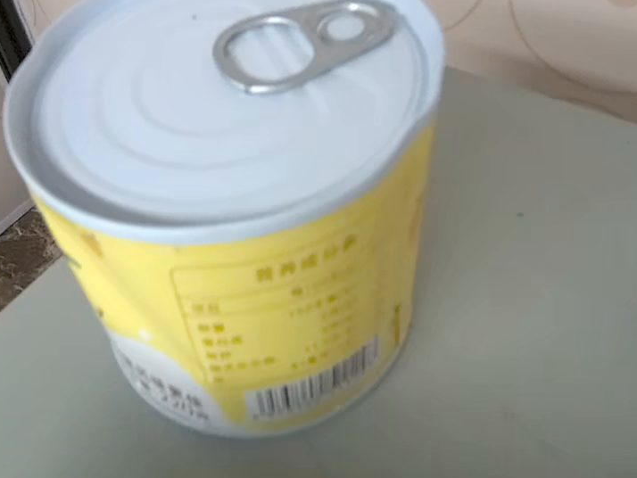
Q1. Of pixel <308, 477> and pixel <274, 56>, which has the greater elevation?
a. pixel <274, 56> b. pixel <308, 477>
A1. a.

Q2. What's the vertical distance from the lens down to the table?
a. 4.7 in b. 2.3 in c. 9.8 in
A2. a.

